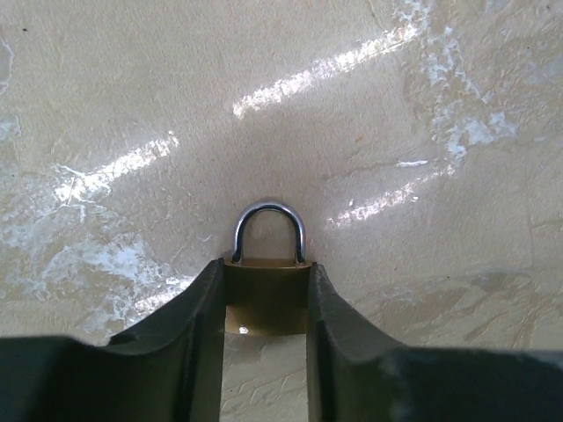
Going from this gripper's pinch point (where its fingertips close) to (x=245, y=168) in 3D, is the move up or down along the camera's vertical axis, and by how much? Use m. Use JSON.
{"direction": "up", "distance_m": 0.043}

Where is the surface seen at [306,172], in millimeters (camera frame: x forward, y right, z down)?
(143, 8, -17)

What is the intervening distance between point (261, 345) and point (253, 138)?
0.312 ft

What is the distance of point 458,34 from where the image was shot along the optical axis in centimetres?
13.1

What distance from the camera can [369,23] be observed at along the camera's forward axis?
0.426 ft

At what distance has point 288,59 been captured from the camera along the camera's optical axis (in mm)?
132

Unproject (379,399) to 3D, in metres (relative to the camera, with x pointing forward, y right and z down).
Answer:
(0.046, 0.013, 0.025)

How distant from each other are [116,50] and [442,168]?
0.14m

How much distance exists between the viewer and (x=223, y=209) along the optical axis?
5.74 inches

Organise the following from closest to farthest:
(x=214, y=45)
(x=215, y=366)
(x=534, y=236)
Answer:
(x=215, y=366), (x=214, y=45), (x=534, y=236)

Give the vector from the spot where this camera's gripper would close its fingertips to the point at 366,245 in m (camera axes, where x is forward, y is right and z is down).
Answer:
(0.003, 0.043, -0.010)

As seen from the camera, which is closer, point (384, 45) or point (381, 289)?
point (384, 45)

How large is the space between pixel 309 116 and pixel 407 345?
97 millimetres

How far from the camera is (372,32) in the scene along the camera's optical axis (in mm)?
131

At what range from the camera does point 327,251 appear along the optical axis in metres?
0.15

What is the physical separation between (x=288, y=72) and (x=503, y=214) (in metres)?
0.11

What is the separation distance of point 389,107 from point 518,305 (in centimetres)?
11.2

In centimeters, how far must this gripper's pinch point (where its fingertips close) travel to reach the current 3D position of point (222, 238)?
2.4

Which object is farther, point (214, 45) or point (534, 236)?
point (534, 236)

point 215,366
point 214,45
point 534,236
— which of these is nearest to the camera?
point 215,366

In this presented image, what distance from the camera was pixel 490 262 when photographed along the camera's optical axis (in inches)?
6.07

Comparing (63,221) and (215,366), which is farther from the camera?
(63,221)

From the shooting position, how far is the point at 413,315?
16.0cm

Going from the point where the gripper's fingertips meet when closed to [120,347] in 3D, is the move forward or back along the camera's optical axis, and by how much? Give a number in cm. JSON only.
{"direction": "back", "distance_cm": 8.6}

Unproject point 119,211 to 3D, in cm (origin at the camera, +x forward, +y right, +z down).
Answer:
(14.5, -7.1, -0.1)

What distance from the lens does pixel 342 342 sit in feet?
0.23
